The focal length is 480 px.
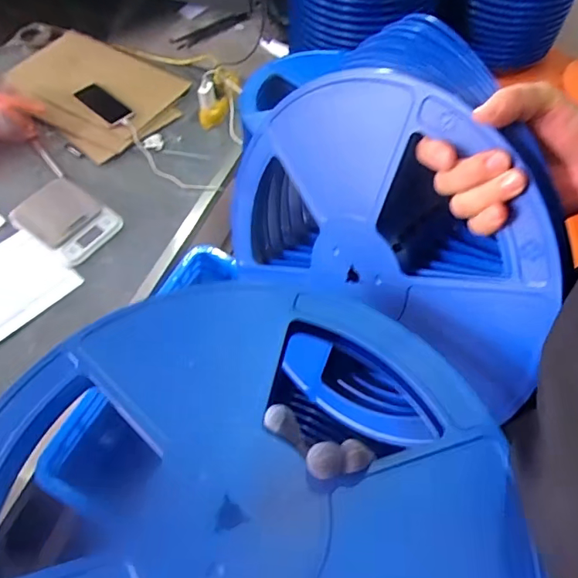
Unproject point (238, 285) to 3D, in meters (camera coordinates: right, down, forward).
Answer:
(-0.038, -0.003, 0.360)

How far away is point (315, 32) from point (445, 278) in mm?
897

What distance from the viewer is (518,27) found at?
1088mm

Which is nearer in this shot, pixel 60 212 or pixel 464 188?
pixel 464 188

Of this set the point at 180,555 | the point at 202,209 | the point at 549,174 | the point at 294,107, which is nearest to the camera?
the point at 180,555

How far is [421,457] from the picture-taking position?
27.6cm

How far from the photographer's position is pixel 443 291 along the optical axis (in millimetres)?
361

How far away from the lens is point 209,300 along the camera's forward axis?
0.350 meters

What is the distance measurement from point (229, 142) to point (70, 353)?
94.2 centimetres

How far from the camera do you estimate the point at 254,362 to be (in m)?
0.319

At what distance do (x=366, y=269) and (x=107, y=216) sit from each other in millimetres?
752

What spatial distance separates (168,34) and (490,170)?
7.490ft

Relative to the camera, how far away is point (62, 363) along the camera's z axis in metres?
0.317

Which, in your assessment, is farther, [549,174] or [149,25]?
[149,25]

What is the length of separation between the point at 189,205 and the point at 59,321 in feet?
1.169

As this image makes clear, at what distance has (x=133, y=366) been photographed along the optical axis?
31.1 centimetres

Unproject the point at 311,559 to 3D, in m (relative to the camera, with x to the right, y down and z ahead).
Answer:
(0.012, 0.140, 0.246)

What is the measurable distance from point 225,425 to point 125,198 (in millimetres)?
852

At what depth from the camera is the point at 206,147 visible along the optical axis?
1.165 metres

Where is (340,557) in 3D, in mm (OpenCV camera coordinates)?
(27, 139, 247)

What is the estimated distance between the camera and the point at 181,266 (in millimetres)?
933

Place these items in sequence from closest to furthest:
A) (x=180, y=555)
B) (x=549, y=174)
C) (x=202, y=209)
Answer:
1. (x=180, y=555)
2. (x=549, y=174)
3. (x=202, y=209)
